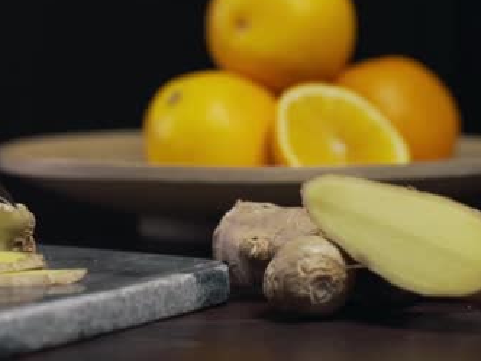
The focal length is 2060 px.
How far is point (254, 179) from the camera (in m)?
0.925
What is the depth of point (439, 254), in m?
0.775
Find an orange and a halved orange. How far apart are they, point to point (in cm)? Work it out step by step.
Orange: pixel (281, 21), depth ≈ 104.7 cm
Halved orange: pixel (333, 129), depth ≈ 101.7 cm
Offset in the image plane ≈ 5.9 cm
Depth offset = 104.7 - 101.7 = 3.0 cm
Total distance = √(offset in the image plane² + depth offset²) = √(5.9² + 3.0²) = 6.6 cm
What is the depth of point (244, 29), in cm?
105.7
